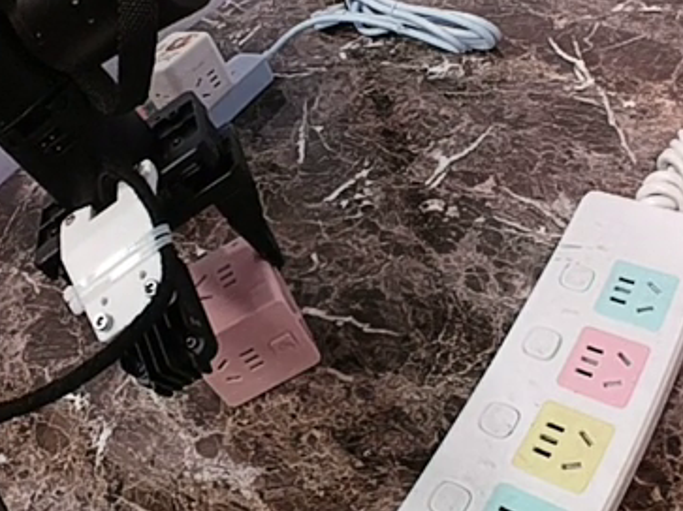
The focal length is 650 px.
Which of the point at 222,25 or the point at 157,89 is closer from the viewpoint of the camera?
the point at 157,89

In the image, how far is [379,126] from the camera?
0.483 meters

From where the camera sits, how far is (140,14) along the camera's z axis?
201 millimetres

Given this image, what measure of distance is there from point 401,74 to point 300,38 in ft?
0.515

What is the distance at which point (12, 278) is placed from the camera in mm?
525

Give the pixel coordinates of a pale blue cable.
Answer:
(399,23)

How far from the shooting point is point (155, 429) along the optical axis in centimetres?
35.9

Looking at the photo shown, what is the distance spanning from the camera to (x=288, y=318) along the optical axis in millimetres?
325

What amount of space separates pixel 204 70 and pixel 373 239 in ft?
0.738

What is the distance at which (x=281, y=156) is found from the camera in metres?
0.498

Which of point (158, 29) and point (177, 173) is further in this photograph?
point (177, 173)

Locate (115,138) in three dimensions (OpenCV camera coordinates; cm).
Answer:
(-9.6, -5.1, 26.3)

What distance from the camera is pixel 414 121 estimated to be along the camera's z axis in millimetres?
474

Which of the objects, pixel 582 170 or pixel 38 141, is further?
pixel 582 170

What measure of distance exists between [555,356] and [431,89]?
0.926 feet

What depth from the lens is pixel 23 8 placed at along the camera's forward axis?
0.650ft

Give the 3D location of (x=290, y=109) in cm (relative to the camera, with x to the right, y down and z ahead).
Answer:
(-4.3, -12.5, 54.3)

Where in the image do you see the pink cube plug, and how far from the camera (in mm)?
(258, 329), 325 mm

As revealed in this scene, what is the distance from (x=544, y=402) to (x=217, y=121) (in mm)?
389
